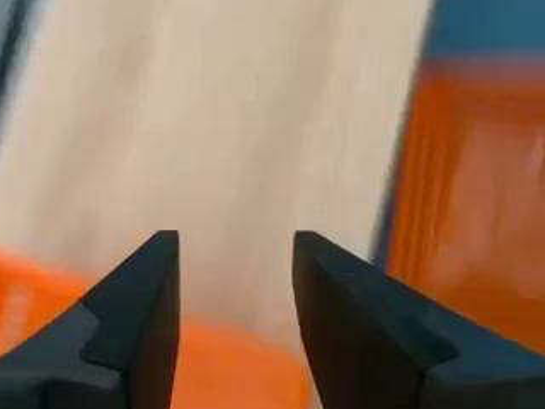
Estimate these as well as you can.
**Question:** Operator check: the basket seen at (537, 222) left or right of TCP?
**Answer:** right

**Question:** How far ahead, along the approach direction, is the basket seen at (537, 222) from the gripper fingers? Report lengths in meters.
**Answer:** 0.180

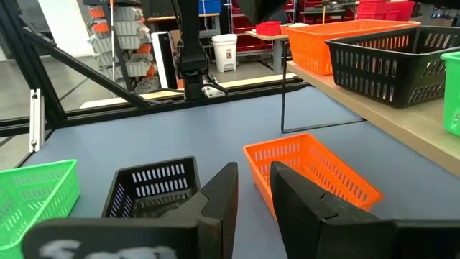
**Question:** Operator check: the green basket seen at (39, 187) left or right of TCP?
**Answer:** left

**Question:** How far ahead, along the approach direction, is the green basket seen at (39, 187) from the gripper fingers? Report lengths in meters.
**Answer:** 0.186

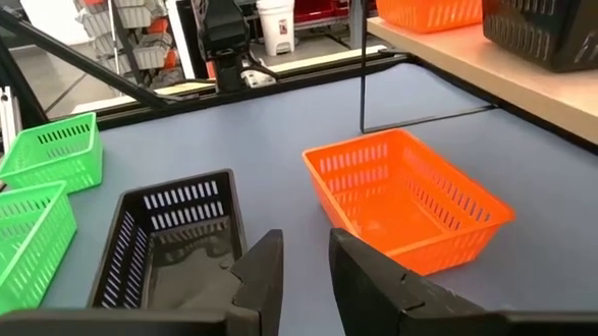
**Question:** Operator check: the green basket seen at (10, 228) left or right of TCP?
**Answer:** left

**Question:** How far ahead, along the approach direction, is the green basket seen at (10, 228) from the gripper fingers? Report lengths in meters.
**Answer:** 0.208

